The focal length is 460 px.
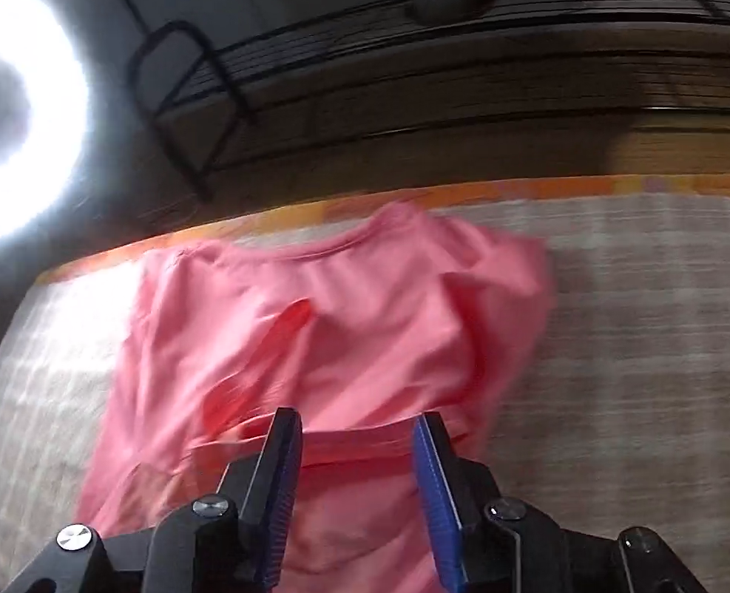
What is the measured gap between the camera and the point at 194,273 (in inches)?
12.11

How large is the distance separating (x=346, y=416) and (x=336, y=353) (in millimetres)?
37

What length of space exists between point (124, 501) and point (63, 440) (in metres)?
0.120

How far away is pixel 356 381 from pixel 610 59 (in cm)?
100.9

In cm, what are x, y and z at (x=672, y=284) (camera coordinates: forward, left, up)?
(19.0, -15.3, 0.7)

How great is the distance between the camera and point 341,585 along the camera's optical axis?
0.155 meters

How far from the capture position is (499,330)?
20.0 cm

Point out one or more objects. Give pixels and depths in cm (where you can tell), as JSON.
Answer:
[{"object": "black metal rack", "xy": [492, 21]}, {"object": "shirt", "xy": [345, 322], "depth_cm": 23.5}]

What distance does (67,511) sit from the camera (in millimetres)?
231

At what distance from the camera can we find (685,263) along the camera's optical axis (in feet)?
0.634

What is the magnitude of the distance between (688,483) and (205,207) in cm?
100.3

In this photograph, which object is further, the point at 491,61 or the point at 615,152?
the point at 491,61

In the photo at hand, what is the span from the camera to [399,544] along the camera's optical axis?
16.3cm

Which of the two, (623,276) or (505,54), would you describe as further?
(505,54)

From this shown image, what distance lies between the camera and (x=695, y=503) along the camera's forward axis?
13.4 centimetres

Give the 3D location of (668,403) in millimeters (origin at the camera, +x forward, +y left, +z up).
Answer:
(162, -131, -45)

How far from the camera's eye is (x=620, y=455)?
158 millimetres

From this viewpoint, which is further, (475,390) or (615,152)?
(615,152)
